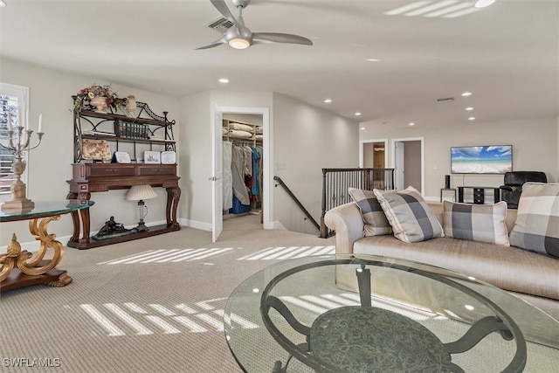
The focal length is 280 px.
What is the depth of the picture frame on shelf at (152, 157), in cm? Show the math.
Edges: (143, 157), (160, 157)
Actual span ≈ 28.2 cm
Span in pixels = 160 - 143 = 17 px
Depth = focal length · actual span / span in pixels = 280 · 28.2 / 17 = 464.5 cm
